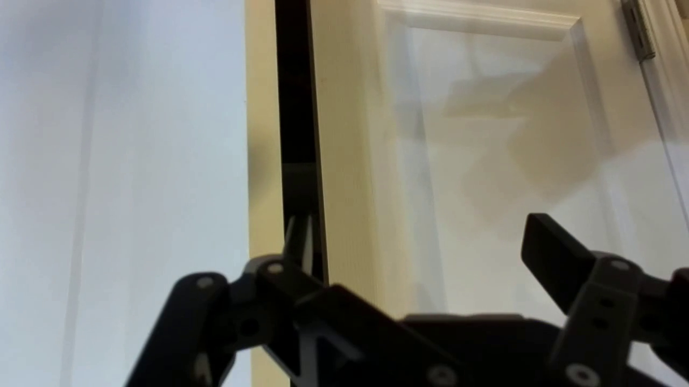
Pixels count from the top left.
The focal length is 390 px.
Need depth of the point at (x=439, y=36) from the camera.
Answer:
approximately 48.1 cm
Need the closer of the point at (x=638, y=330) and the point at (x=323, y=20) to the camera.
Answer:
the point at (x=638, y=330)
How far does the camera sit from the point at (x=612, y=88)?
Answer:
approximately 53.6 cm
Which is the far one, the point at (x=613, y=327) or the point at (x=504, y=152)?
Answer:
the point at (x=504, y=152)
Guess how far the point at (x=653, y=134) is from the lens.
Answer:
approximately 53.8 cm
